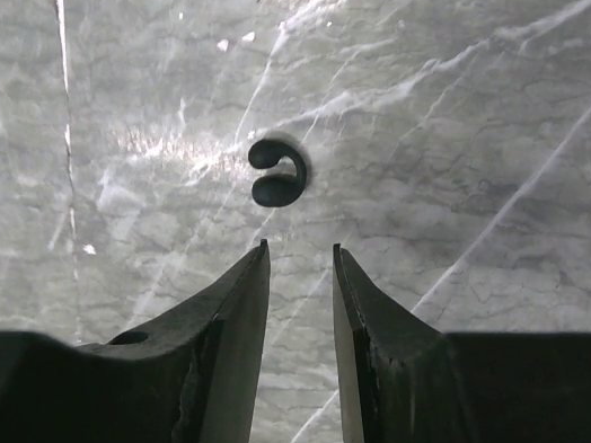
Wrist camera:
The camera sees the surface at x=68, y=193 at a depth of 0.211 m.
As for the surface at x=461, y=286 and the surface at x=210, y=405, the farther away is the surface at x=461, y=286.
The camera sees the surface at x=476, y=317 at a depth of 0.187 m.
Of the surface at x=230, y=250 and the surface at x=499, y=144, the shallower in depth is the surface at x=499, y=144.
